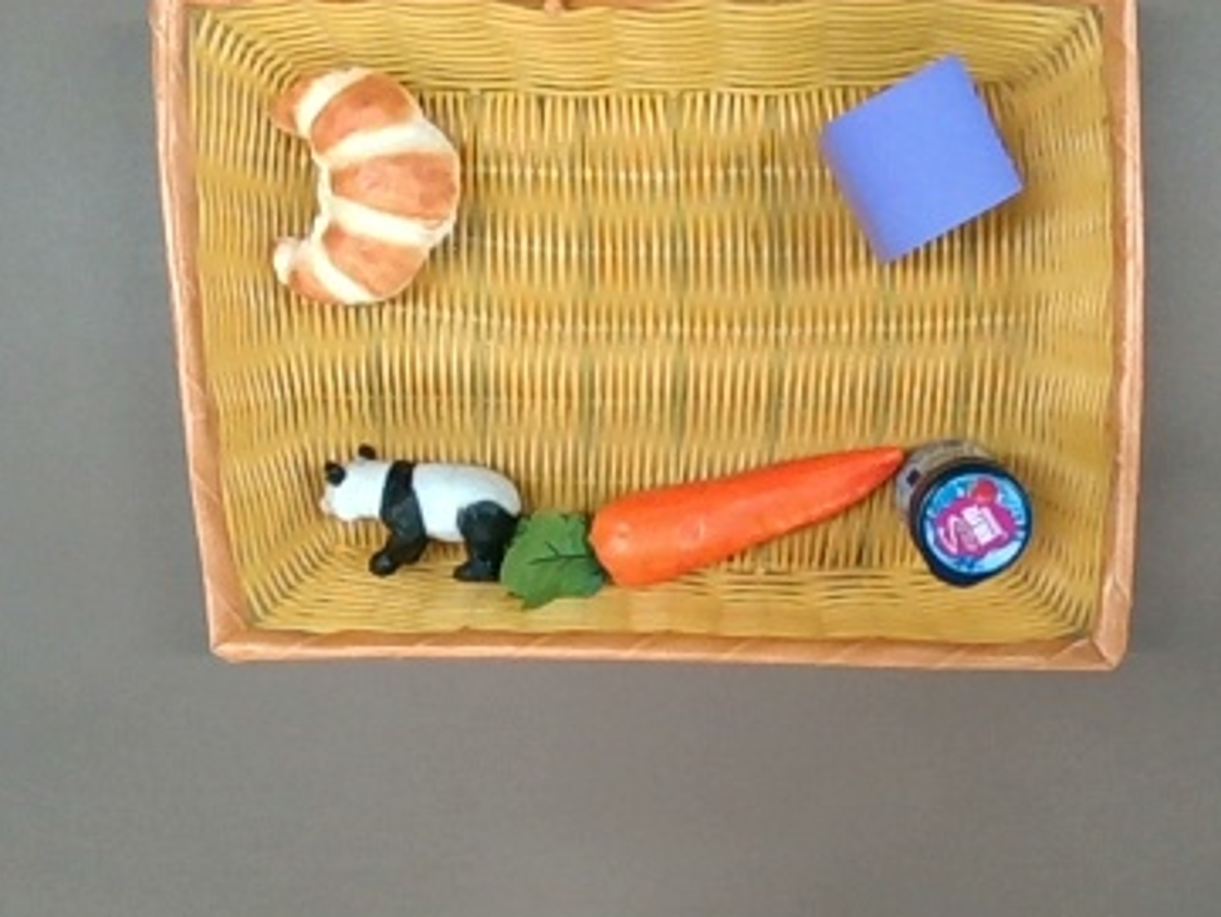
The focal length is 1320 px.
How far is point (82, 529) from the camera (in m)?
0.63
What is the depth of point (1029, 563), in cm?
58.2
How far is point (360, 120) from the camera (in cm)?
54.6
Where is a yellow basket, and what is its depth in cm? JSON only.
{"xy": [657, 302], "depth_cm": 59.9}
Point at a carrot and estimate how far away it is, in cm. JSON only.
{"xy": [664, 532], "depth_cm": 58.3}
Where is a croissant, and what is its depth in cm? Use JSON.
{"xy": [387, 167], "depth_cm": 54.5}
